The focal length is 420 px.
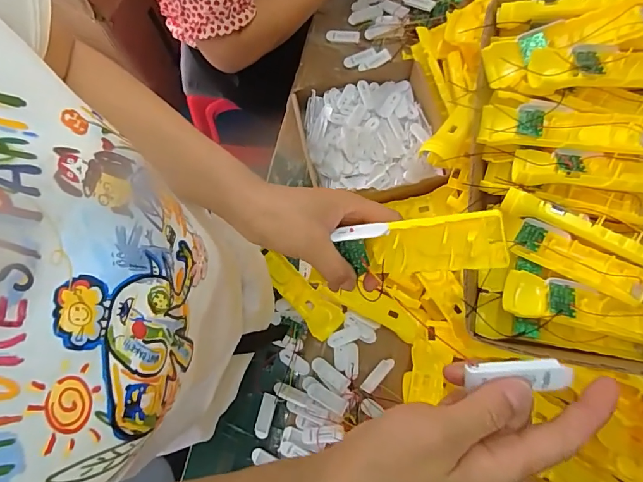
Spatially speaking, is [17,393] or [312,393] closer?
[17,393]

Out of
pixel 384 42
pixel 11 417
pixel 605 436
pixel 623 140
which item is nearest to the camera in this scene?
pixel 11 417

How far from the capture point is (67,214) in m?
0.20

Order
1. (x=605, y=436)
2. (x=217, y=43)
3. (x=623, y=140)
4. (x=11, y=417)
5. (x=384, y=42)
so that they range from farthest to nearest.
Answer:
(x=384, y=42) → (x=217, y=43) → (x=605, y=436) → (x=623, y=140) → (x=11, y=417)

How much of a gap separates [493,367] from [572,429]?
49 mm

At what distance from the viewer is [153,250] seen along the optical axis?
237 mm

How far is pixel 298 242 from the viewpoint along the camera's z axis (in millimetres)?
317

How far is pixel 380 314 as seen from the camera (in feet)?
1.98

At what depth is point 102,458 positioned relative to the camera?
20.5 centimetres

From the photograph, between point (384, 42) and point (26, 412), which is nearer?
point (26, 412)

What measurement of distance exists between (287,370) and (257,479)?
1.037 ft

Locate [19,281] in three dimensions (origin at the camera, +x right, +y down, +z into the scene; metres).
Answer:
(-0.134, 0.018, 0.181)

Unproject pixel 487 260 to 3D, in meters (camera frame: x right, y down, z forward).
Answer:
(0.117, 0.013, 0.303)

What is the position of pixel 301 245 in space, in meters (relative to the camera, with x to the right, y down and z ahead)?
(-0.016, 0.003, 0.317)

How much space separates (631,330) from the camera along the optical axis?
42.2cm

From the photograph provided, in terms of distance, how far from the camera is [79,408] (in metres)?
0.20

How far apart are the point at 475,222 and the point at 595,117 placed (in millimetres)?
256

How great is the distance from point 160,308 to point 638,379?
51.1 centimetres

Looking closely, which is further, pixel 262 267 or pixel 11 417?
pixel 262 267

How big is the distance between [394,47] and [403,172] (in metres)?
0.24

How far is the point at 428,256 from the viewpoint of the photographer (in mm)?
325

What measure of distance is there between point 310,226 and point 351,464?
0.16 m

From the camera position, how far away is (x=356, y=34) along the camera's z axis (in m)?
0.71
